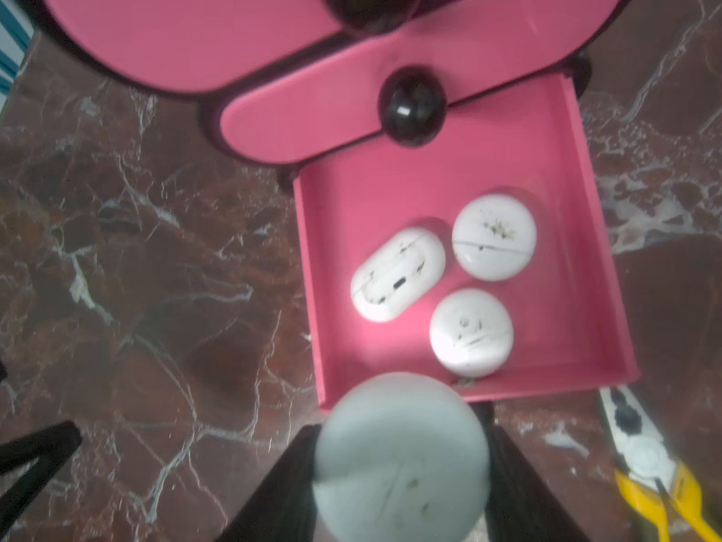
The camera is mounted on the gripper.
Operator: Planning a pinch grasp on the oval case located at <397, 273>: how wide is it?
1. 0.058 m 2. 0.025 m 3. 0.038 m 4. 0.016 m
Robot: 3.
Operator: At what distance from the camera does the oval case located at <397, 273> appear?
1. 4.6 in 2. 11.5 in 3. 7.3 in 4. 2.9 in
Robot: 3.
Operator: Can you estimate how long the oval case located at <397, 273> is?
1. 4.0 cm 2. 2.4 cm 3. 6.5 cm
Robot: 3.
